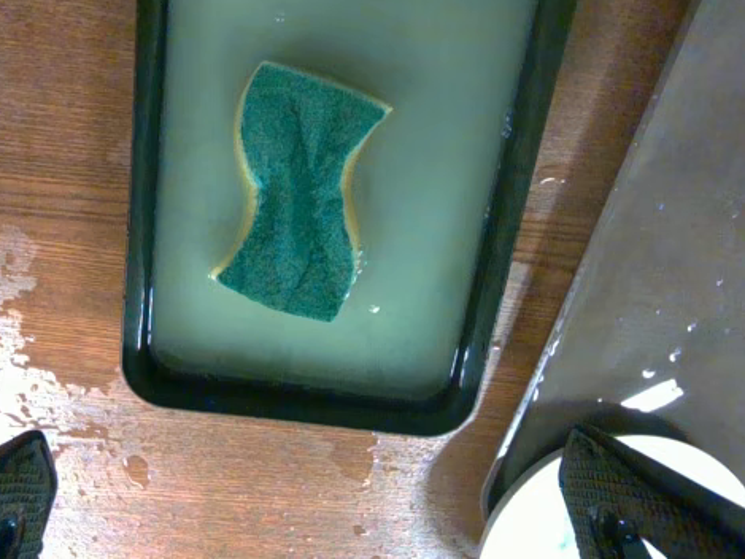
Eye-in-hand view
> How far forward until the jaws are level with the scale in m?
I'd need a view that shows the scale, and this one doesn't.
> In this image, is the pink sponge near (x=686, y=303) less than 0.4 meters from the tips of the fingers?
I don't see the pink sponge anywhere in the frame.
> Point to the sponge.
(x=302, y=194)
